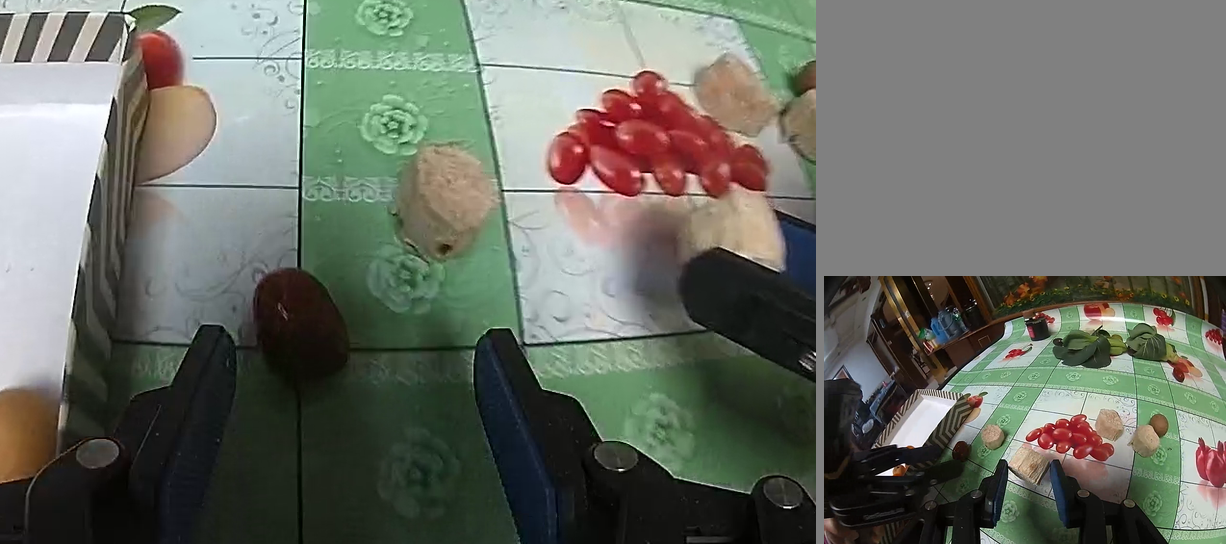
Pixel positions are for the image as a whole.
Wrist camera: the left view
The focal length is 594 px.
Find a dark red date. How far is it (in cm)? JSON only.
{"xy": [300, 323], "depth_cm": 13.3}
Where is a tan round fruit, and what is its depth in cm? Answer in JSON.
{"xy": [15, 434], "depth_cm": 10.6}
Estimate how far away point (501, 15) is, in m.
0.21
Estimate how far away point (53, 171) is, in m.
0.16
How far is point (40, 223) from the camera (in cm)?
15.2
